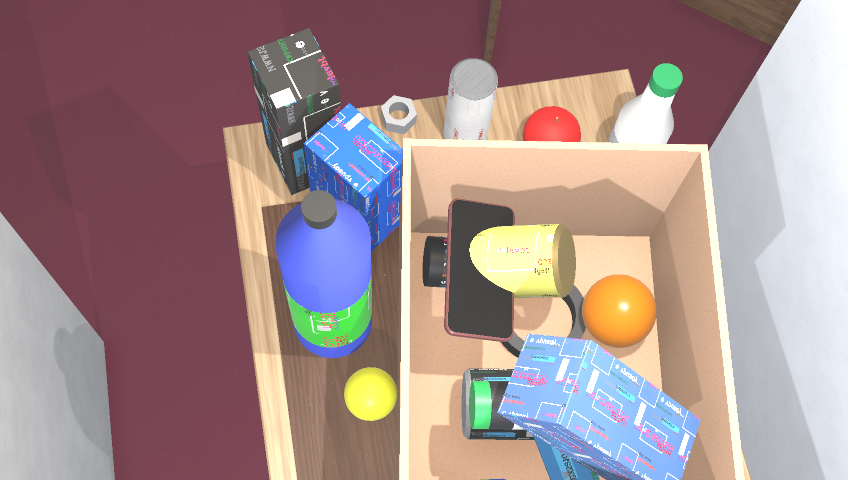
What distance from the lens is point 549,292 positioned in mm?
1070

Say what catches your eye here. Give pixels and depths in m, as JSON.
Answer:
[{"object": "box", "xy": [598, 410], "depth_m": 0.922}, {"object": "ball", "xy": [370, 394], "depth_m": 1.120}]

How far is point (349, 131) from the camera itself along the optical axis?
111.7 cm

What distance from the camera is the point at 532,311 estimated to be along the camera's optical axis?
1.218m

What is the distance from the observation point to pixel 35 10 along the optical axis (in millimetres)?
2210

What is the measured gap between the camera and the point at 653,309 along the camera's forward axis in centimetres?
114.5

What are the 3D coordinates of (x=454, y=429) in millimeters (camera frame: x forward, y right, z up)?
(1163, 33, -205)

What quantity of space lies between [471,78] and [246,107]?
104.6cm

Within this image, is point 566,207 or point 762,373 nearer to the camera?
point 566,207

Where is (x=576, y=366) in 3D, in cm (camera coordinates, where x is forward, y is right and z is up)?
(91.2, 12.9, -10.7)

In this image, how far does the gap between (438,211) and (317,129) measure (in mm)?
161

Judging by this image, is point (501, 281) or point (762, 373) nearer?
point (501, 281)

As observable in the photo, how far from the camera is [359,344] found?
3.890 ft

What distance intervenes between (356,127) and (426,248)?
0.525 ft

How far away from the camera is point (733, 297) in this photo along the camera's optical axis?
5.437 feet

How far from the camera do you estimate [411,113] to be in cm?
129.2

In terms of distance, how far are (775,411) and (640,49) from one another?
0.926 meters

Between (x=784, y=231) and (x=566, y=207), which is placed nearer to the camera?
(x=566, y=207)
